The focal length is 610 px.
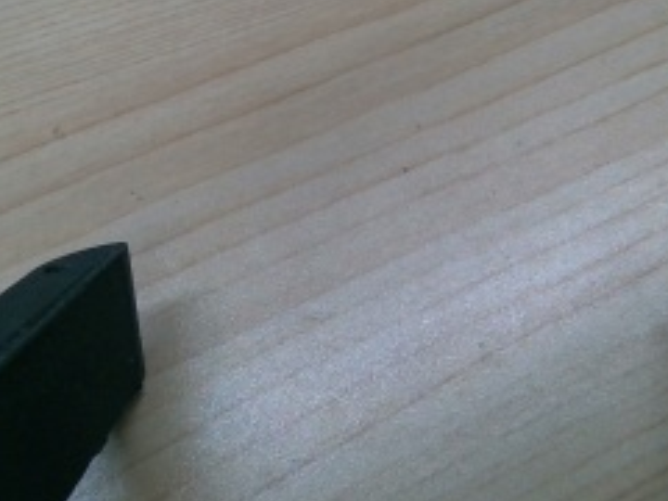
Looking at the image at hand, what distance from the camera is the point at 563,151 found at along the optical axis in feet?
0.47

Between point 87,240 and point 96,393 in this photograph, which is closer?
point 96,393

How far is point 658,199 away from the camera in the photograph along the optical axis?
139mm

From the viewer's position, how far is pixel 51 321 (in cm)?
7.4

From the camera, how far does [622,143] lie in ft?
0.48

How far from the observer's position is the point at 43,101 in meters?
0.15

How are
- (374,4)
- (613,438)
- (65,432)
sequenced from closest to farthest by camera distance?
(65,432)
(613,438)
(374,4)

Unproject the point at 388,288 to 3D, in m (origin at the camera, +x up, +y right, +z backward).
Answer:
(-0.008, 0.012, -0.131)

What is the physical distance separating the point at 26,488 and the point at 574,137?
0.436 feet

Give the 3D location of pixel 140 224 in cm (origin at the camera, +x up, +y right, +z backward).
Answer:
(0.6, -4.4, -13.9)

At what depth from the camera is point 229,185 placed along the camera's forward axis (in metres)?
0.14

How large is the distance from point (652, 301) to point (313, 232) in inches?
3.00

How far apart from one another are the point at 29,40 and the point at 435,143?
0.11m

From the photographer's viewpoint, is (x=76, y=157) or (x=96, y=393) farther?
(x=76, y=157)

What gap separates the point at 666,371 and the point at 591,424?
20mm

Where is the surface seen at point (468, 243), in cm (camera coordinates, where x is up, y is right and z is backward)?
(0.2, 3.0, -13.5)

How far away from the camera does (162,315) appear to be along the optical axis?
5.12 inches

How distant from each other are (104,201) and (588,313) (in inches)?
4.37

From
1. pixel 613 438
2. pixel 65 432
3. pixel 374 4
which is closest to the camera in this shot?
pixel 65 432

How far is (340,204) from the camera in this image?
0.14 meters

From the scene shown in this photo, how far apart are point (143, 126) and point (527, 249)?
96 mm

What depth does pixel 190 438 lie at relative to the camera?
0.394 feet

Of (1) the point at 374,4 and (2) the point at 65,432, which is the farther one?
(1) the point at 374,4
